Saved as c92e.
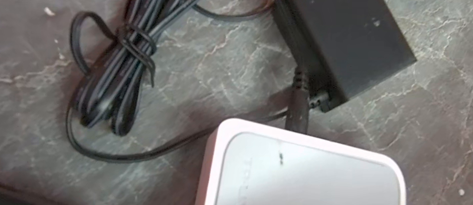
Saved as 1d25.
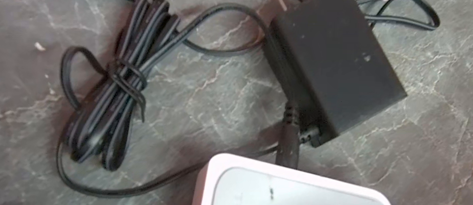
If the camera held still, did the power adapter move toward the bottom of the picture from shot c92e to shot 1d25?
yes
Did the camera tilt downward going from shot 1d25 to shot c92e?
yes
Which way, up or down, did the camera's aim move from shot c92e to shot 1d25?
up
